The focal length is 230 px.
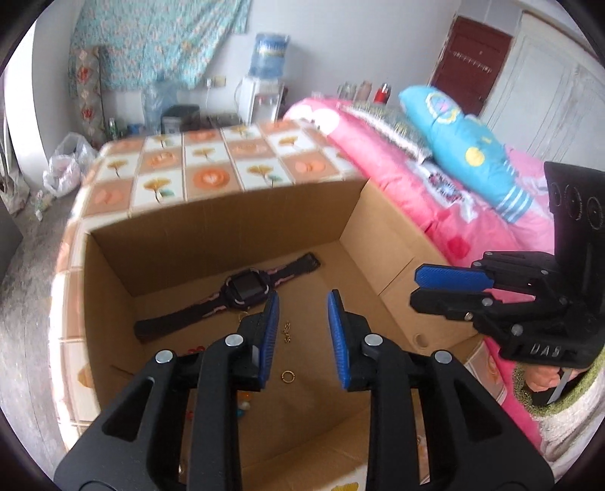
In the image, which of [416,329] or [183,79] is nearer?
[416,329]

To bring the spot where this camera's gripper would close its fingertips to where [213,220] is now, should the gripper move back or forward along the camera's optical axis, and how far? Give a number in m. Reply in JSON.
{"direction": "forward", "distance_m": 0.069}

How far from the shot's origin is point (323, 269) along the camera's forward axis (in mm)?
302

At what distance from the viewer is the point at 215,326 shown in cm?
21.8

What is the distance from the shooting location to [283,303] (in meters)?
0.257

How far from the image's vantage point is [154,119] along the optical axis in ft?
3.984

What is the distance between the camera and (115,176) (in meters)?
0.320

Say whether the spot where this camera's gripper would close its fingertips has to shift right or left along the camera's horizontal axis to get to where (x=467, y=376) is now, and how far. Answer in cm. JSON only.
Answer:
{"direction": "right", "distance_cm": 5.4}

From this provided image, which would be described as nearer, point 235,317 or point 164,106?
point 235,317

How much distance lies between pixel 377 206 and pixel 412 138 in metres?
0.405

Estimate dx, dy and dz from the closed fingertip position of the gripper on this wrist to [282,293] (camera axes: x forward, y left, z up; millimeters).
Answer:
(135, 25, -27)

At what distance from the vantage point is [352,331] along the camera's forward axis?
88 mm

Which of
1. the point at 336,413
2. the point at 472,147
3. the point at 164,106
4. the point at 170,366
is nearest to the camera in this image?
the point at 170,366

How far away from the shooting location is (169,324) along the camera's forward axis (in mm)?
200

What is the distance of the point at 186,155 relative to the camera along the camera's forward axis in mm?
412

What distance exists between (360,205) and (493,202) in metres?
0.508

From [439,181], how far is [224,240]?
55.5cm

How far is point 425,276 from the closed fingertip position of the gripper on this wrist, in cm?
8.7

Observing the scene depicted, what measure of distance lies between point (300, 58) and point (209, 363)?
2.097 metres

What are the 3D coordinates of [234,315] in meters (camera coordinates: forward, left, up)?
(0.233, 0.075, -0.080)

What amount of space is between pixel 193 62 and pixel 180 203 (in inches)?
69.21

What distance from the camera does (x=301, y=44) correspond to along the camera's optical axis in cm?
138.1

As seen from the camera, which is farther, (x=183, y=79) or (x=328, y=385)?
(x=183, y=79)

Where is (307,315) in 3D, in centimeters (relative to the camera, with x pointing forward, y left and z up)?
(25.4, -0.4, -8.5)

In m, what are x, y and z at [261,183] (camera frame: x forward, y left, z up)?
(0.394, 0.074, 0.100)

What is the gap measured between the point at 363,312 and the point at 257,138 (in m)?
0.452

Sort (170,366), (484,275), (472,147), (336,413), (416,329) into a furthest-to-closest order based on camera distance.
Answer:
(472,147) > (416,329) > (336,413) > (484,275) > (170,366)
